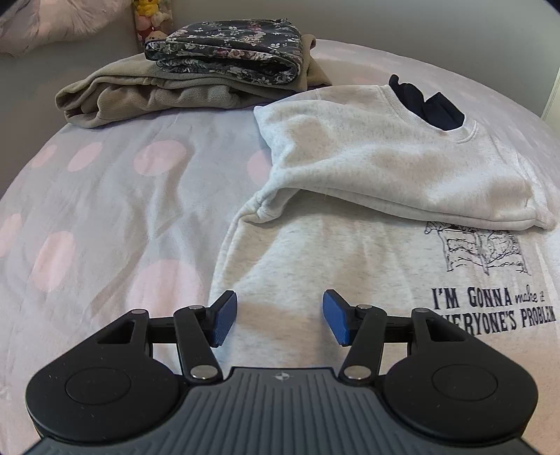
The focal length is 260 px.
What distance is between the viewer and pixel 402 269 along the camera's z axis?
202 millimetres

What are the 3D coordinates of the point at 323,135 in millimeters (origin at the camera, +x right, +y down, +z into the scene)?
(43, -107, 270)

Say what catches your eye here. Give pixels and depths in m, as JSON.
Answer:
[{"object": "light grey sweatshirt", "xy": [368, 165], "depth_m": 0.212}, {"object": "dotted bed sheet", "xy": [116, 196], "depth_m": 0.244}]

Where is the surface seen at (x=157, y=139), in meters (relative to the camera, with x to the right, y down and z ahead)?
(-0.173, -0.126, 0.305)

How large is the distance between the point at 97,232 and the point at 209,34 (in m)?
0.383

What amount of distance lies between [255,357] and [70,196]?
0.301 metres

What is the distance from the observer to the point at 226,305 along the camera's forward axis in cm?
12.3

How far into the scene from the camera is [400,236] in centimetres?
22.4

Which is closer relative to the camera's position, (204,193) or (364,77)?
(204,193)

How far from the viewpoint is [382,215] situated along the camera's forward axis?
9.17 inches

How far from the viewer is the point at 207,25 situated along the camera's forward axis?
1.174 ft

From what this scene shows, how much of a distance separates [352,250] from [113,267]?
21.0cm

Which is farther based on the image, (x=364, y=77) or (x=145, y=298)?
(x=364, y=77)

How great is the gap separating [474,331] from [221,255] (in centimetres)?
22.4

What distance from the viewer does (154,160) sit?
27.9cm

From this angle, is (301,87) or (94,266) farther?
(301,87)

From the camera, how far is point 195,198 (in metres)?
0.243

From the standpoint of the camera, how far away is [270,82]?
0.310 metres
